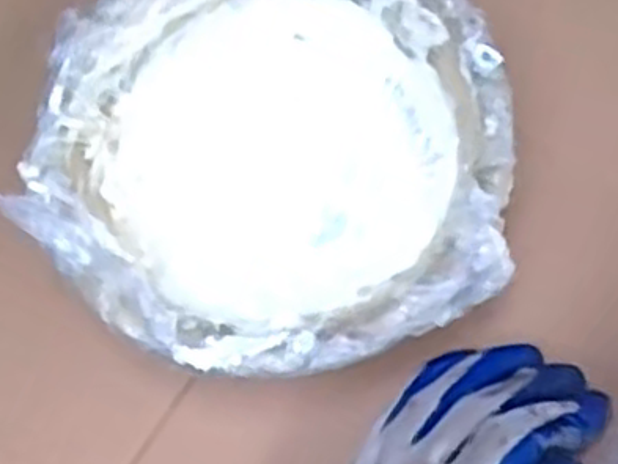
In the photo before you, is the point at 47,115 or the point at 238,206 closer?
the point at 47,115

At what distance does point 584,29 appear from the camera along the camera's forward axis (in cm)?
47.1

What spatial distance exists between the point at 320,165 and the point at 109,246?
0.11m

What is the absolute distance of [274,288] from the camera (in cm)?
44.9

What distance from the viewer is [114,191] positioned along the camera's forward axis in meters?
0.45

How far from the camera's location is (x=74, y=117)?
16.78 inches

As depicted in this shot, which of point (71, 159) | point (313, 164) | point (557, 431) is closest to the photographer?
point (557, 431)

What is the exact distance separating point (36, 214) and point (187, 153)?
8.9 centimetres

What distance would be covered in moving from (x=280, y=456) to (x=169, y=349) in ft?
0.27

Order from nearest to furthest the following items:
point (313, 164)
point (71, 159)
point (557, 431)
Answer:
1. point (557, 431)
2. point (71, 159)
3. point (313, 164)

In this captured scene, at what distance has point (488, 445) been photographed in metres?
0.38

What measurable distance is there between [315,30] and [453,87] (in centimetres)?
8.4

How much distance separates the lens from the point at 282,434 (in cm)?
43.6

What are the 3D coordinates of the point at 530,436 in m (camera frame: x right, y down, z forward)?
(0.084, 0.078, 0.380)

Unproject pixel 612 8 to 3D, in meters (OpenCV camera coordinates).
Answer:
(0.142, -0.104, 0.471)

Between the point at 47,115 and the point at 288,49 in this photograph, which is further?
the point at 288,49

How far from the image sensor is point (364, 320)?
386 mm

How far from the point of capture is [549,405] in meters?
0.39

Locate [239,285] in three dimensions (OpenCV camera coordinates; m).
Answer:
(-0.031, 0.024, 0.447)

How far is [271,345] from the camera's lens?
38.9 centimetres

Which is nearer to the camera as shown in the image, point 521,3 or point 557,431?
point 557,431

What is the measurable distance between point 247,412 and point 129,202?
0.11 metres
